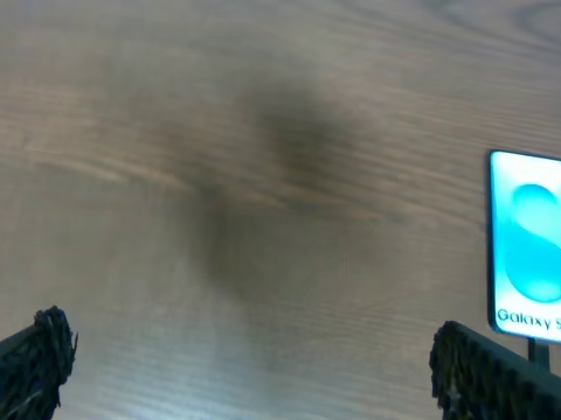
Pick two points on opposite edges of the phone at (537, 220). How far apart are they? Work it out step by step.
Real span: about 15.7 cm
Opposite edges: (536, 155), (540, 339)
Span in the image = sqrt((540 - 536)^2 + (339 - 155)^2) = 184 px
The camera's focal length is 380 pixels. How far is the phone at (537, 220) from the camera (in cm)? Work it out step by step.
Depth = focal length * real span / span in the image = 380 * 15.7 / 184 = 32.4 cm
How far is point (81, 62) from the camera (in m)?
0.36
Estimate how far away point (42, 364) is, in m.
0.09
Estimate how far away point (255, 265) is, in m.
0.30
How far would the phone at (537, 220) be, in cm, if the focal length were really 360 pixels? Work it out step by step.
Depth = focal length * real span / span in the image = 360 * 15.7 / 184 = 30.7 cm
